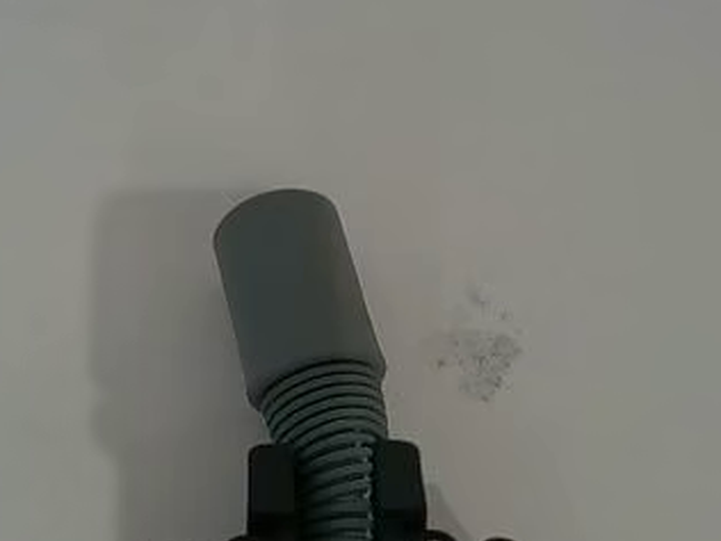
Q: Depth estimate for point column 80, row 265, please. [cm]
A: Around 22.1 cm.
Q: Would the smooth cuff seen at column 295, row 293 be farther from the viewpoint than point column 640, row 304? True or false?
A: false
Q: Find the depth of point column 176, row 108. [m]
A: Its depth is about 0.242 m.
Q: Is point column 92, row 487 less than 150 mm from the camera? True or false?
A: false
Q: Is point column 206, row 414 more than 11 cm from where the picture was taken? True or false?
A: true
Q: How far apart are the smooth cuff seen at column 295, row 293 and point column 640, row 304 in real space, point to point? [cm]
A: Estimated: 9.5 cm.
